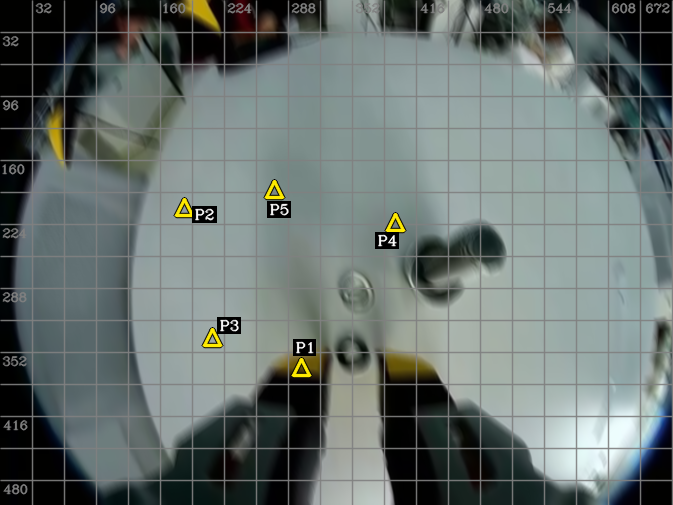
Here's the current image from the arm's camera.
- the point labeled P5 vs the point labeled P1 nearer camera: point labeled P1
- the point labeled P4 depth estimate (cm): 14.0
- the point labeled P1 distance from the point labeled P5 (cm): 11.7
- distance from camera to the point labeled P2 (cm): 14.8
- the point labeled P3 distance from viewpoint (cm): 12.6
